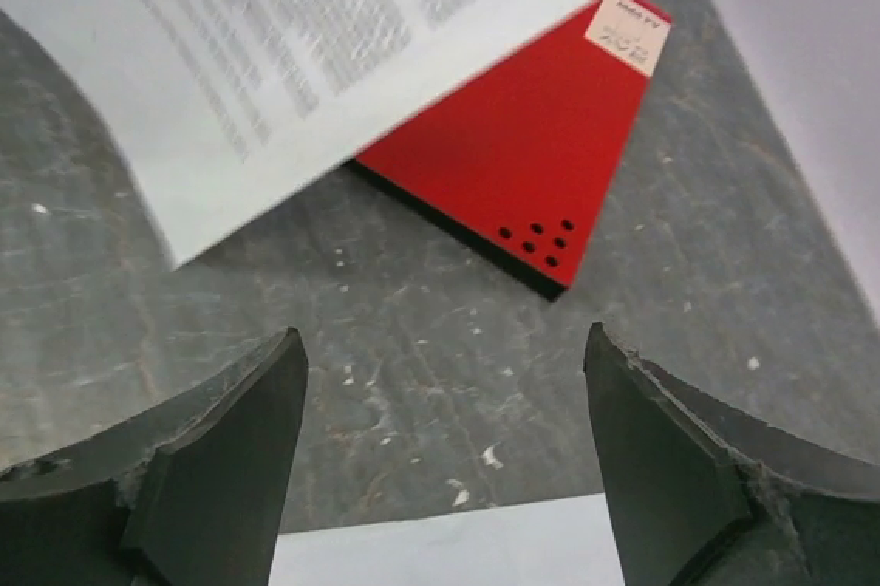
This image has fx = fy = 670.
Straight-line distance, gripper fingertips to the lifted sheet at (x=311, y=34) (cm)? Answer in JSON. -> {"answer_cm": 16.0}
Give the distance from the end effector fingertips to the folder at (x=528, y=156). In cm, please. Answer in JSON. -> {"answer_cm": 26.7}
